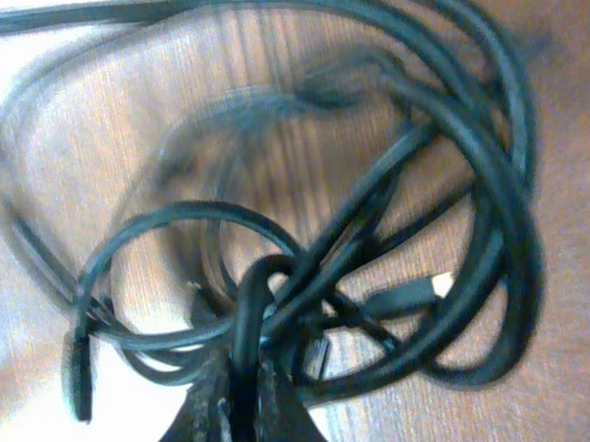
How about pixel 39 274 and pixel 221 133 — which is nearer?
pixel 221 133

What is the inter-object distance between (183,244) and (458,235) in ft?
0.438

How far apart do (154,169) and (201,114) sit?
3.9 centimetres

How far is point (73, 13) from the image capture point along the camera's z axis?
0.735 feet

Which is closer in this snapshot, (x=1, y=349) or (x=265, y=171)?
(x=265, y=171)

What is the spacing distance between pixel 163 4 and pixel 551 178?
0.203m

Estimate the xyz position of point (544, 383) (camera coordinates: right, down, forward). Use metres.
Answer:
(0.106, 0.069, 0.192)

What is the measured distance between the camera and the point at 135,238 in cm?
22.0

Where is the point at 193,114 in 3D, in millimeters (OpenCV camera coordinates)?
(-53, -56, 214)

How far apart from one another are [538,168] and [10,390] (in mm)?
318

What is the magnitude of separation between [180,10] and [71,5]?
7.0cm

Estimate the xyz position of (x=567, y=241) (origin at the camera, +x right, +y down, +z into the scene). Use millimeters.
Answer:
(112, 8, 187)

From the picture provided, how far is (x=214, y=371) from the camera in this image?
0.259 ft

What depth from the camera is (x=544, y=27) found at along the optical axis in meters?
0.184

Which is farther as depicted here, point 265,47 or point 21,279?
point 21,279

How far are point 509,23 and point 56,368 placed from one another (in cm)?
29.7

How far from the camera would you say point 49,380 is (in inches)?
9.54

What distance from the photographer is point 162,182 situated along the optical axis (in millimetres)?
220

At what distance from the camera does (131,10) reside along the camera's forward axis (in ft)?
0.714

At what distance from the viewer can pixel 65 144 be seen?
0.230 m

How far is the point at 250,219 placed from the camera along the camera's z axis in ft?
0.653
